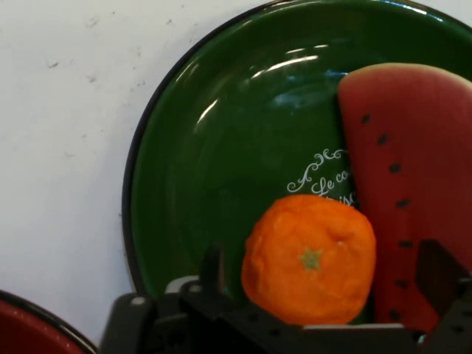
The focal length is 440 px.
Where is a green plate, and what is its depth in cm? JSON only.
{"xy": [238, 133], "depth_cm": 25.0}
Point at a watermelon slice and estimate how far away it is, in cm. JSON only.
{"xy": [407, 112], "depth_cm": 22.4}
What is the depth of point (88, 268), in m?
0.231
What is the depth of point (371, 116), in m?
0.236
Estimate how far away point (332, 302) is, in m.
0.184
